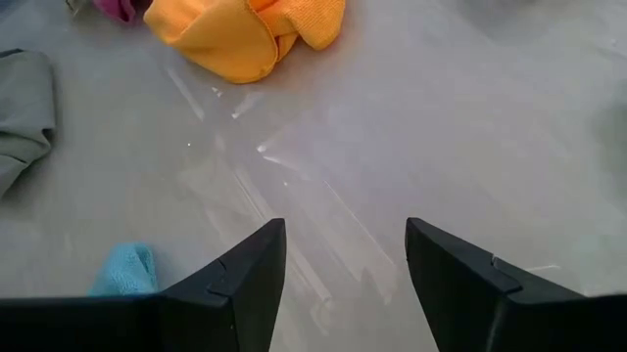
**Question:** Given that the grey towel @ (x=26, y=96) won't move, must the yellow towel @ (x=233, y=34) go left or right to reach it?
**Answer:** left

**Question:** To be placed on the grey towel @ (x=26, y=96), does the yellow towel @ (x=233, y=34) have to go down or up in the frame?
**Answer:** down

